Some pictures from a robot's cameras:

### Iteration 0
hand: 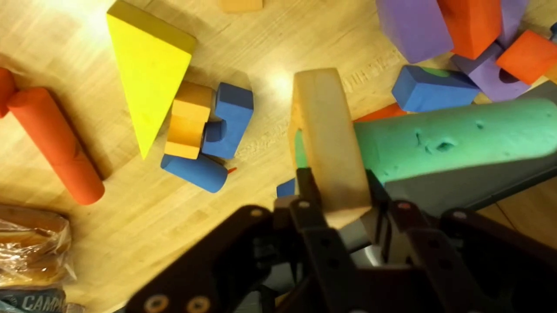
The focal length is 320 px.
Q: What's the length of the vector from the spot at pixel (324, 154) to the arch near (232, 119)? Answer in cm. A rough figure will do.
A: 19
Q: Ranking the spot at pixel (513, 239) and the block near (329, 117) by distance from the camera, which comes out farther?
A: block near (329, 117)
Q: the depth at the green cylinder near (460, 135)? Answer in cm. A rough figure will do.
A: 18
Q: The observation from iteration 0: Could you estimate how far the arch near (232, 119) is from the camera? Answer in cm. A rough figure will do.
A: 33
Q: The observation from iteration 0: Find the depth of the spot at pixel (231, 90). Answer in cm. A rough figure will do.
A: 34

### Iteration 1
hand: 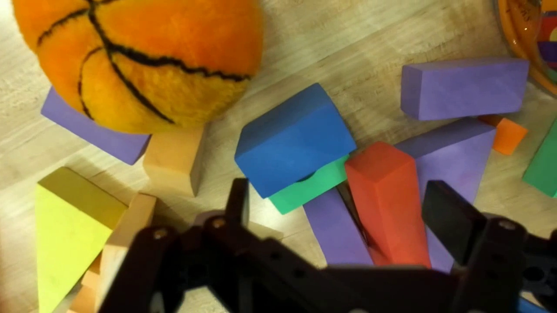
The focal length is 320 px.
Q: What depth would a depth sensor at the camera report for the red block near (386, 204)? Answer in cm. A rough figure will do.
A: 23

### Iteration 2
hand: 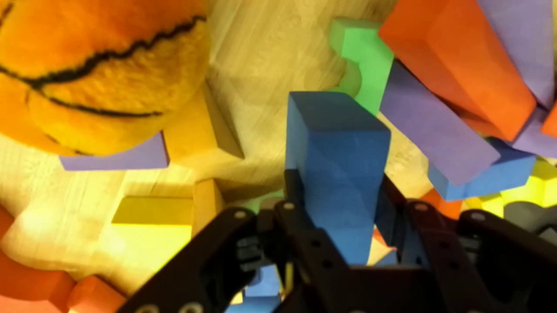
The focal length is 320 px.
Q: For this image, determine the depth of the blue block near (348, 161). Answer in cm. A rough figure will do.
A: 14
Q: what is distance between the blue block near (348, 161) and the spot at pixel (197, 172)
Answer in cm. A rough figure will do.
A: 19
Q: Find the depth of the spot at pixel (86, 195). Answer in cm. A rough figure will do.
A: 30
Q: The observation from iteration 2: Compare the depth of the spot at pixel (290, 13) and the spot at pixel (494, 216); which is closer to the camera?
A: spot at pixel (494, 216)
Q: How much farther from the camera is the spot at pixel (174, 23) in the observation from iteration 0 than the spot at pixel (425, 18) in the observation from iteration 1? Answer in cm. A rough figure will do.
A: 5
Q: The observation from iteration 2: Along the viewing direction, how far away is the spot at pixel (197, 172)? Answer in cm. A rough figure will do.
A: 29
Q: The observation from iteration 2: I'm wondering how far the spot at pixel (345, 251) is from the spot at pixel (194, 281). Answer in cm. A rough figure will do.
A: 9
